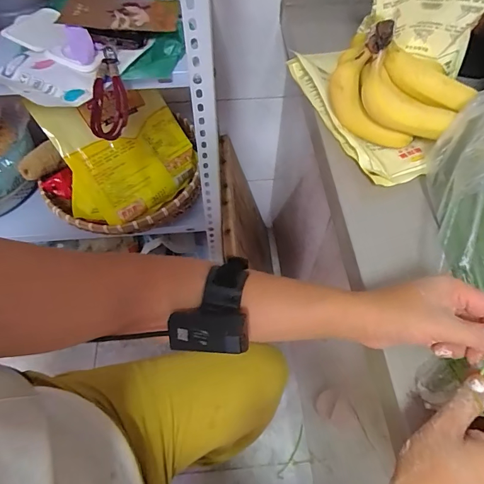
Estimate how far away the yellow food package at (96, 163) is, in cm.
75.5
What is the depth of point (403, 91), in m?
0.43
